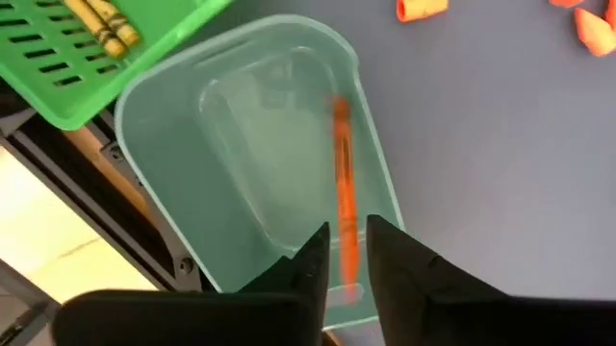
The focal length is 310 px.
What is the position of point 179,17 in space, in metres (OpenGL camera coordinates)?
(-0.067, 0.080, -0.157)

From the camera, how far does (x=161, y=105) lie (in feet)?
0.495

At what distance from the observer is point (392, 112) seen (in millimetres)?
182

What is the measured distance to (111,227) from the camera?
214mm

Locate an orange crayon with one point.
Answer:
(344, 183)

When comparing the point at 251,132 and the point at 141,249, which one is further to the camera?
the point at 141,249

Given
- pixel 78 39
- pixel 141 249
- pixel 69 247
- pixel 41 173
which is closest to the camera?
pixel 78 39

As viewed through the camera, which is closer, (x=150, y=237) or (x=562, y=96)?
(x=562, y=96)

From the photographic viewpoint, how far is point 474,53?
0.163 metres

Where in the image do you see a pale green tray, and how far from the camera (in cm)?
(249, 173), 20.3 cm

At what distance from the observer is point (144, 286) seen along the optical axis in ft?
0.889

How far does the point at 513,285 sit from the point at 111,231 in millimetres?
301

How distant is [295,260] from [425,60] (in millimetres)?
142

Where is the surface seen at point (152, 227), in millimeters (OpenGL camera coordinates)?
(-117, -38, -230)

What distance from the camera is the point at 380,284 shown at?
0.085 metres

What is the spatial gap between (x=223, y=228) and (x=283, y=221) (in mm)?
45

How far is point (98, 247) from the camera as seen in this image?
25.1 centimetres

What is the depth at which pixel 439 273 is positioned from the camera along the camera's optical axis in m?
0.066

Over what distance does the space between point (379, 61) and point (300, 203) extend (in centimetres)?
10.2
